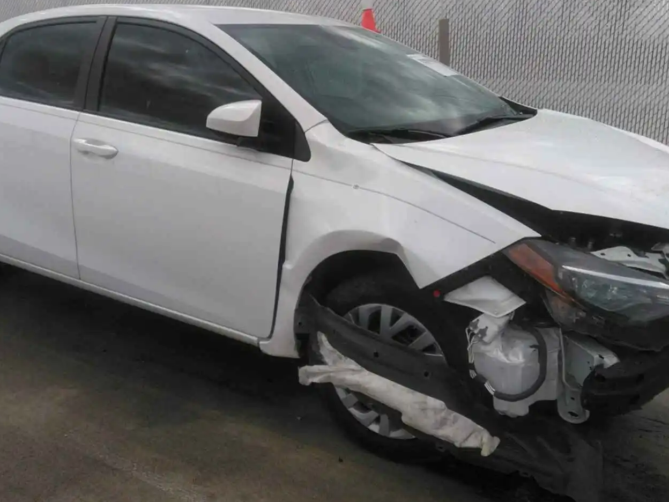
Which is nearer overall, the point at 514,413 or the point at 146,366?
the point at 514,413

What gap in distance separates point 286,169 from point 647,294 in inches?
56.6

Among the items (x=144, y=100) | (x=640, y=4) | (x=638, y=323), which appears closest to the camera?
(x=638, y=323)

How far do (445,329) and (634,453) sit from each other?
119cm

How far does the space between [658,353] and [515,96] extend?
7254 mm

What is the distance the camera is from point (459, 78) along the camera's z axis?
177 inches

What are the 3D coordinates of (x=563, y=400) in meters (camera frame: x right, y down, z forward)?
(0.80, 0.52, 2.94)

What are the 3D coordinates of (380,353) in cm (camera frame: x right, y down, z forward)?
(17, 39, 313)

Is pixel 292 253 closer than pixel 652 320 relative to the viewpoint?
No

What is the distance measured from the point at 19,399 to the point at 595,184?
2.72 meters

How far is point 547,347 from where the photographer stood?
2.86 metres

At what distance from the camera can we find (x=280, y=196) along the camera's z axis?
3.33m

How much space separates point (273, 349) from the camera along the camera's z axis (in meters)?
3.55

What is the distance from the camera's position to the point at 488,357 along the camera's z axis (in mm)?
2879

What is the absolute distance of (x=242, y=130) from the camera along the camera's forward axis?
3270 mm

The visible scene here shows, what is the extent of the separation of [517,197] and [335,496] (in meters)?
1.31

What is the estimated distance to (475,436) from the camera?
9.77 feet

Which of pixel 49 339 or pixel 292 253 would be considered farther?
pixel 49 339

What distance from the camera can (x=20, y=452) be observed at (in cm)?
334

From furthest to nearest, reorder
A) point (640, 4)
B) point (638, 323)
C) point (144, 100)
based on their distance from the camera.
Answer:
point (640, 4) > point (144, 100) > point (638, 323)

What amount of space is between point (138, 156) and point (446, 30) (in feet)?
16.4

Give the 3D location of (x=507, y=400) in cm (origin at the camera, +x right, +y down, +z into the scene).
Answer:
(60, 52, 289)

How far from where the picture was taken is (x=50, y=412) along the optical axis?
12.1 ft
